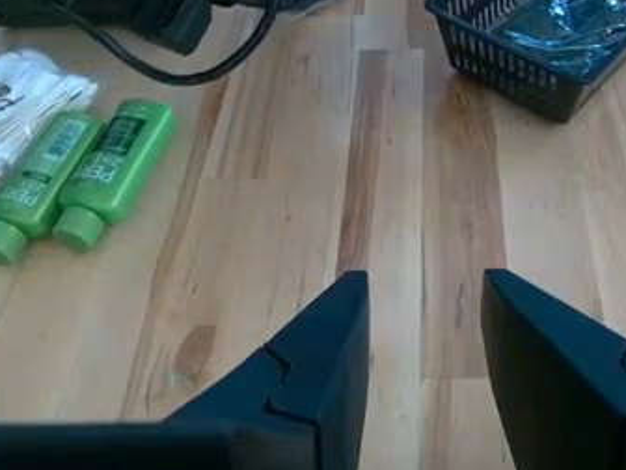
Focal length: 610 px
Input: Treating the picture as a map oriented with north at the top, which is further south: the green bottle seen at (97,196) or the white packet seen at (19,90)?
Output: the green bottle
Input: Suppose a robot must pull the white packet seen at (19,90), not push it, so it lines up with the image centre. Which side of the white packet seen at (19,90) should the gripper hold, left or right?
Output: right
Input: For the slowest grab of the green bottle seen at (97,196), should the gripper parked at the right or left edge of the picture be used?
Output: right
